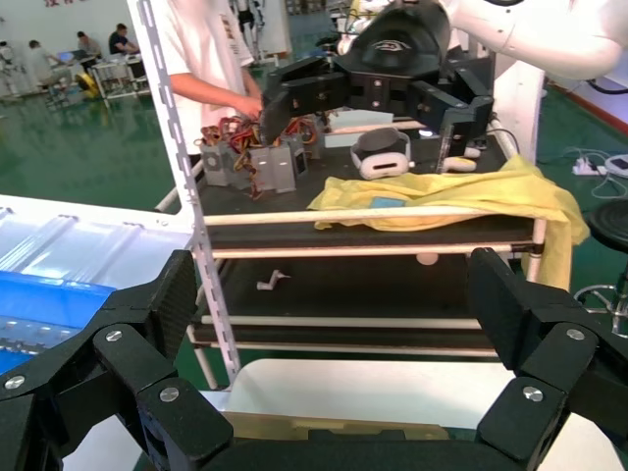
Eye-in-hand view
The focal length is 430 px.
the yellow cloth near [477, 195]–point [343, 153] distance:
0.71 m
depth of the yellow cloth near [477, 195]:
1.10 m
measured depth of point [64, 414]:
0.10 m
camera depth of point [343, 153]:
1.70 m
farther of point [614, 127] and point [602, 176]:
point [614, 127]
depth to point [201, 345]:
1.49 m
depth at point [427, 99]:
0.29 m
